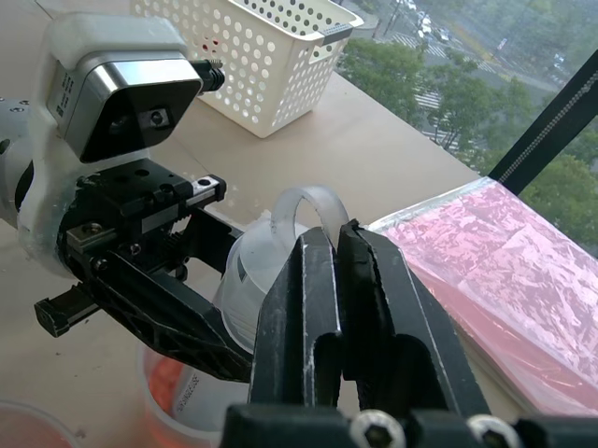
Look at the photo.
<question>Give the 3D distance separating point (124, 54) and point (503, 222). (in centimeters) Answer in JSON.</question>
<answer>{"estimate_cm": 40.7}</answer>
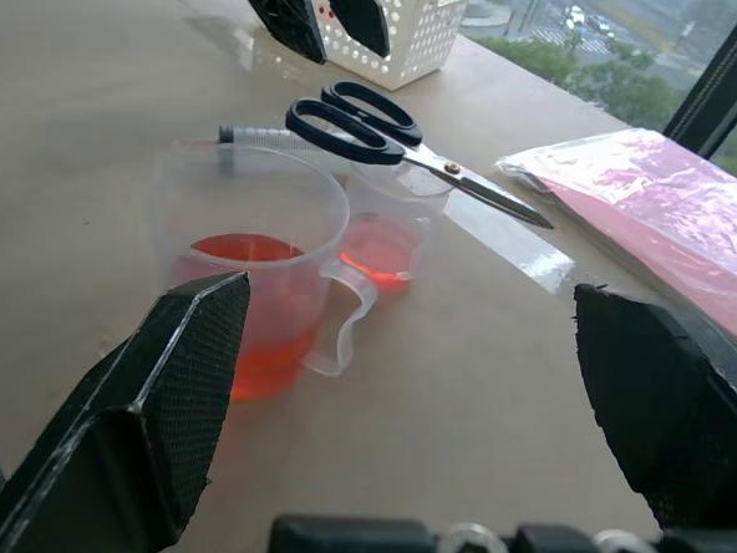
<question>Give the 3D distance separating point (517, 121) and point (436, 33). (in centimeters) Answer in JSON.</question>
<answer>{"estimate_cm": 13.8}</answer>
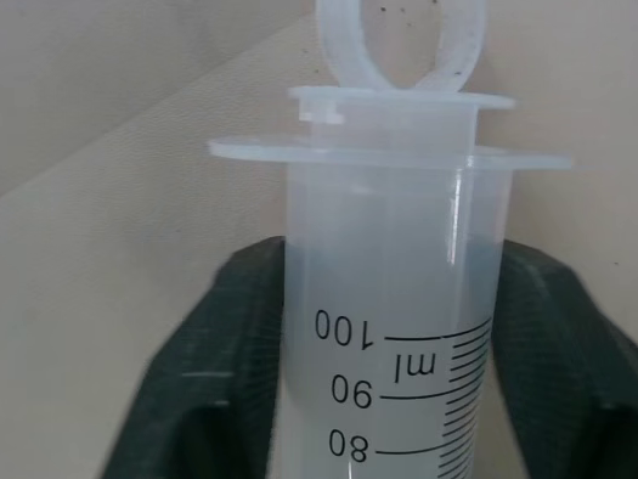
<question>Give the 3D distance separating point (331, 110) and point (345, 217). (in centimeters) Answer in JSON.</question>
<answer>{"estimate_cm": 1.8}</answer>
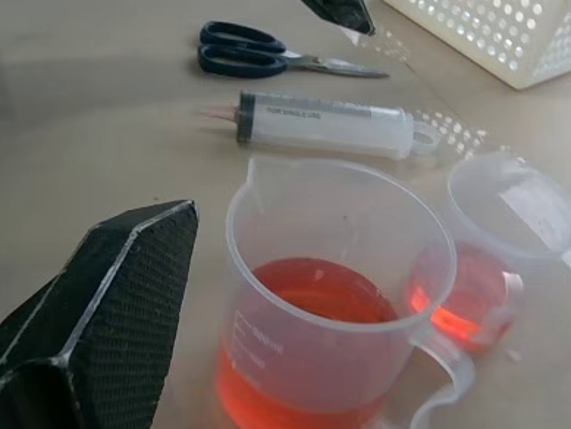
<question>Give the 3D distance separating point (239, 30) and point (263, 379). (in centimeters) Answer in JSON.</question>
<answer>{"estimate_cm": 35.1}</answer>
